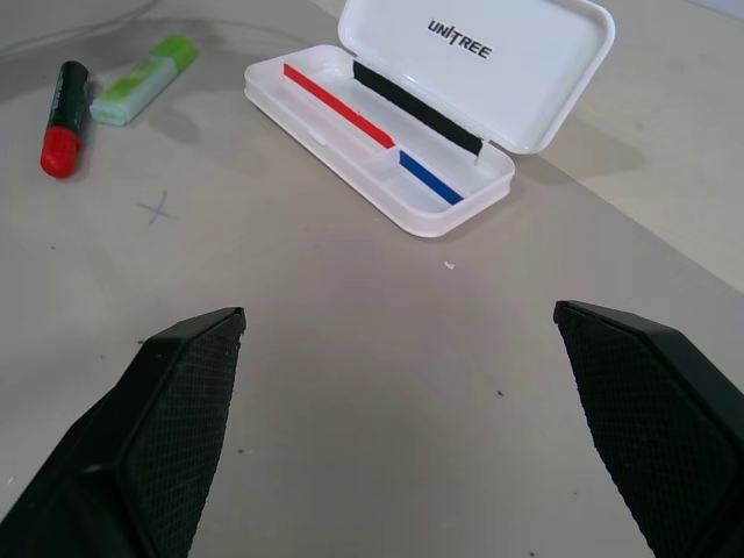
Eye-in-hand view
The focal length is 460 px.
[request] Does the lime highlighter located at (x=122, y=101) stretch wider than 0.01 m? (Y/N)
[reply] Y
